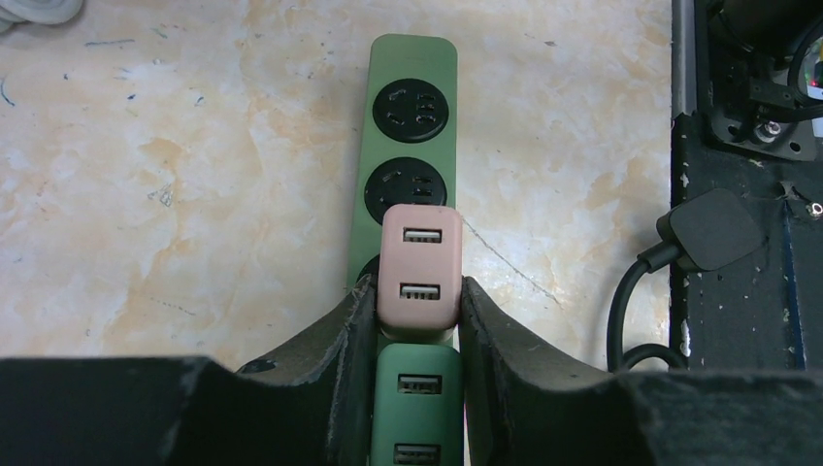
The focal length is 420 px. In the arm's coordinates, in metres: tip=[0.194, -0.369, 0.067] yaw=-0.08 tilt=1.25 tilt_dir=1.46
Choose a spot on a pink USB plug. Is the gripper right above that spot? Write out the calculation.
Pink USB plug: pixel (419, 263)
Where the gripper would land: (418, 287)
Gap right in the picture: about -0.001 m
Gap up in the picture: about 0.003 m
Picture right, in the arm's axes = (cos(yaw), sin(yaw)) = (cos(-0.08), sin(-0.08)) = (0.997, -0.080)
Picture up, in the arm's axes = (-sin(yaw), cos(yaw)) = (0.080, 0.997)
Move = gap right * picture right + gap up * picture up = -0.001 * (0.997, -0.080) + 0.003 * (0.080, 0.997) = (-0.001, 0.003) m
New position = tip + move = (0.194, -0.369) + (-0.001, 0.003) = (0.193, -0.366) m
Length of the move = sqrt((-0.001)^2 + 0.003^2) = 0.003 m
Lined up (within 0.02 m)? 0.003 < 0.02, so yes
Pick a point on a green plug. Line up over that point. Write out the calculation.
Green plug: pixel (417, 398)
Where the gripper would land: (418, 287)
Gap right in the picture: about -0.002 m
Gap up in the picture: about -0.036 m
Picture right, in the arm's axes = (cos(yaw), sin(yaw)) = (cos(-0.08), sin(-0.08)) = (0.997, -0.080)
Picture up, in the arm's axes = (-sin(yaw), cos(yaw)) = (0.080, 0.997)
Move = gap right * picture right + gap up * picture up = -0.002 * (0.997, -0.080) + (-0.036) * (0.080, 0.997) = (-0.005, -0.036) m
New position = tip + move = (0.194, -0.369) + (-0.005, -0.036) = (0.189, -0.405) m
Length of the move = sqrt((-0.005)^2 + (-0.036)^2) = 0.036 m
Already lined up (within 0.02 m)? 0.036 >= 0.02, so no
